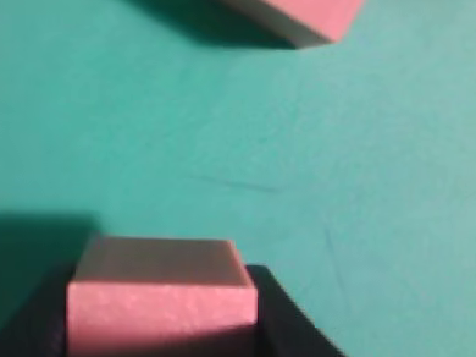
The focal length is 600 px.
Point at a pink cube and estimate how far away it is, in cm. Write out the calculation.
Pixel: (162, 309)
Edges: (68, 341), (253, 341)
Span in the image = 253 - 68 = 185 px
True span ≈ 3.0 cm
Depth = focal length × true span / span in the image = 600 × 3.0 / 185 = 9.7 cm
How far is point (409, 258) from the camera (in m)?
0.156
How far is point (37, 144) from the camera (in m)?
0.150
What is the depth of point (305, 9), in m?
0.123
